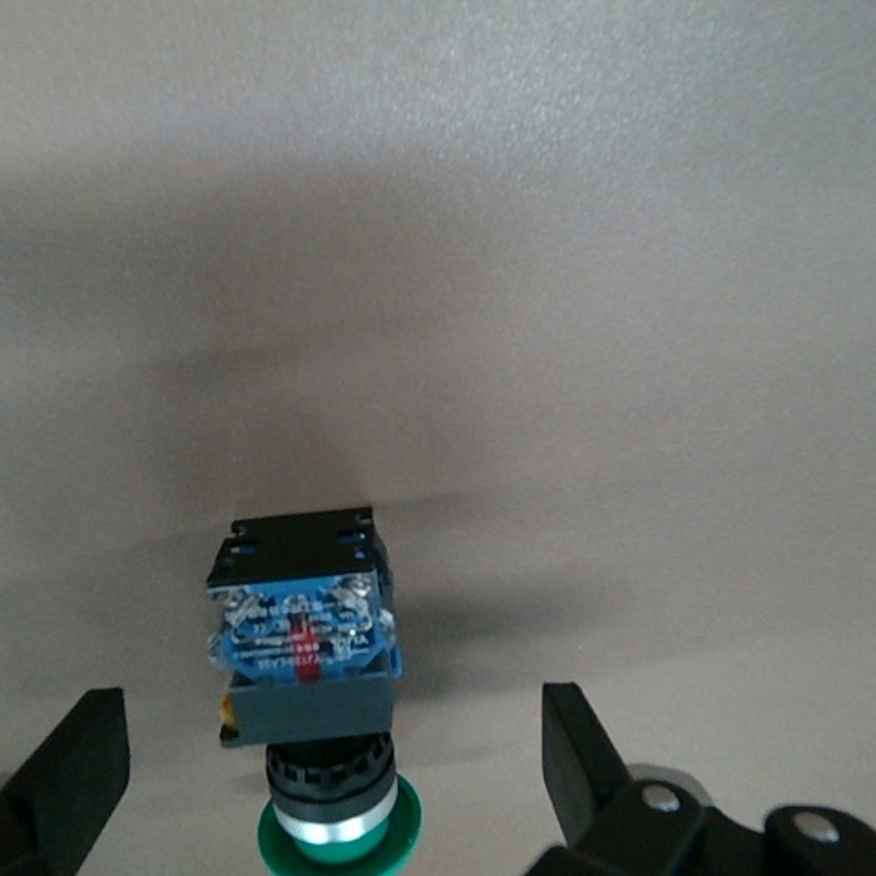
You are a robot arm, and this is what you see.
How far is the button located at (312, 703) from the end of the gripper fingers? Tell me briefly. Around 29 mm to the button located at (312, 703).
